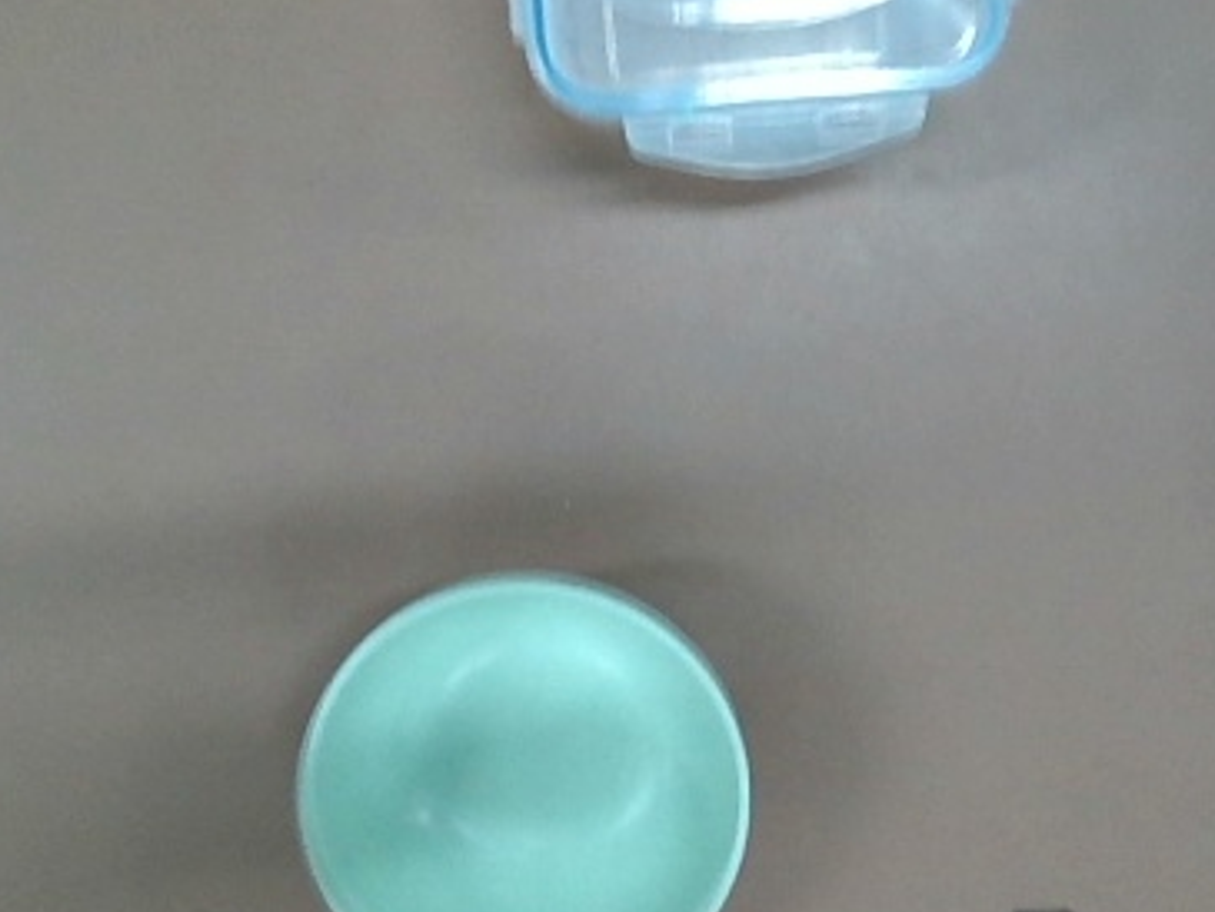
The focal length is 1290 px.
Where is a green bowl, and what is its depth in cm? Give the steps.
Location: (520, 787)
Opposite edges: (297, 795), (747, 795)
Size in pixels = 747 - 297 = 450 px
Real size ≈ 14.0 cm
Distance from the camera = focal length × real size / size in pixels = 1290 × 14.0 / 450 = 40.1 cm
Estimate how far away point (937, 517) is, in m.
0.43
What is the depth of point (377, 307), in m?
0.42
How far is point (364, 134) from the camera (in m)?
0.41
